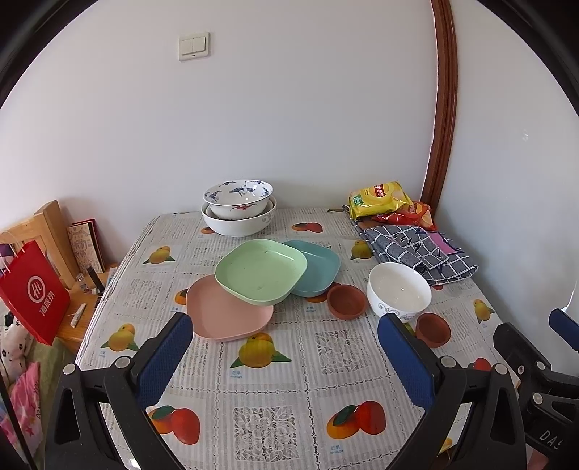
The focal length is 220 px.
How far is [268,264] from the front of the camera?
41.0 centimetres

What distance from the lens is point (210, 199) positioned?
0.546 meters

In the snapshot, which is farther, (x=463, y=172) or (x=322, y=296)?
(x=463, y=172)

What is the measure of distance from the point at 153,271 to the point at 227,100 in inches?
19.06

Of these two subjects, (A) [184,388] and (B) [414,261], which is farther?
(B) [414,261]

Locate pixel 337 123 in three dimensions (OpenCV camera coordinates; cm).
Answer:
(15.3, -37.7, 56.5)

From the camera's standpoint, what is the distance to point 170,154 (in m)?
0.554

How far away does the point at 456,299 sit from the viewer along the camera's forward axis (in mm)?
378

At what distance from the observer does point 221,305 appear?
366 mm

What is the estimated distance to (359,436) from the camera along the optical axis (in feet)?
0.647

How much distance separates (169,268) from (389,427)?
0.502 meters

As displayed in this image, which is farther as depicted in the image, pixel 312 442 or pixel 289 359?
pixel 289 359

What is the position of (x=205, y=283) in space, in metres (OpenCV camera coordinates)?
(-0.147, 0.058, 0.388)

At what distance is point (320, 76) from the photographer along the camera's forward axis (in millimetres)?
478

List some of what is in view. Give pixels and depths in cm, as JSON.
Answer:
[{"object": "green plate", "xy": [260, 269], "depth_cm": 40.0}, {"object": "pink plate", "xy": [227, 315], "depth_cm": 35.2}]

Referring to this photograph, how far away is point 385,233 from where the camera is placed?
50.5cm

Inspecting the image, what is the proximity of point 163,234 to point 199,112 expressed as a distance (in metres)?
0.361

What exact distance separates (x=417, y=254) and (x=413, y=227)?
3.53 inches
